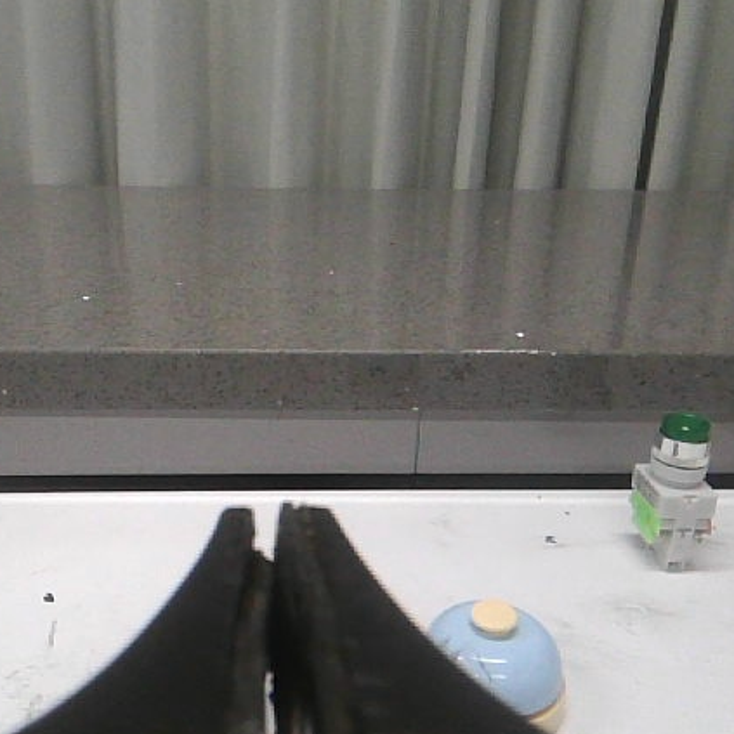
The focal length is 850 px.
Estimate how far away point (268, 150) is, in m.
1.093
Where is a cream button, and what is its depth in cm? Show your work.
Position in the image: (493, 616)
Edges: (471, 617), (517, 617)
Size in the image = 517 - 471 = 46 px
Real size ≈ 1.9 cm
Distance from the camera = focal length * real size / size in the image = 850 * 1.9 / 46 = 35.1 cm
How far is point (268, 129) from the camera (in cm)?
108.2
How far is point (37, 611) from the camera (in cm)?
42.6
